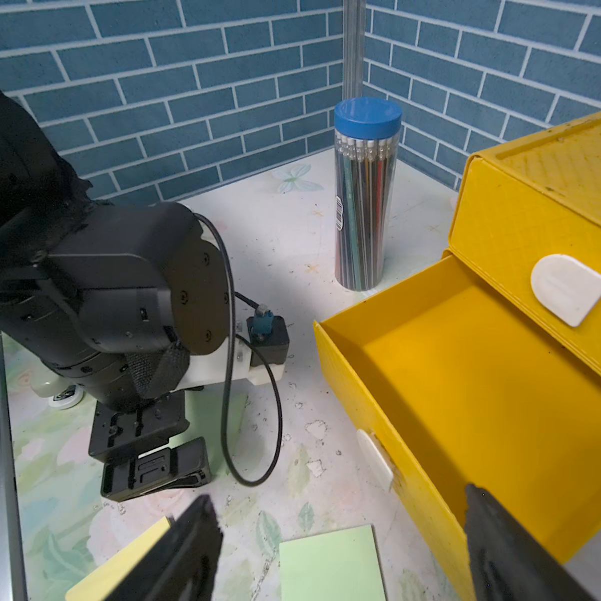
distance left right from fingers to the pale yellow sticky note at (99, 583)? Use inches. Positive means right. -7.3
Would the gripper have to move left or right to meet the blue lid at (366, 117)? right
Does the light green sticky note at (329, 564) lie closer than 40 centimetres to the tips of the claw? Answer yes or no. yes
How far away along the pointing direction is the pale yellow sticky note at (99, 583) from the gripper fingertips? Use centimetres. 8.0
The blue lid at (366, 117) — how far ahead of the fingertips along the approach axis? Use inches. 11.9
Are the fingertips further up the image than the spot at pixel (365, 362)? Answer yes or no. no
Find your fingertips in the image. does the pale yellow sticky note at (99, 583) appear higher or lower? lower
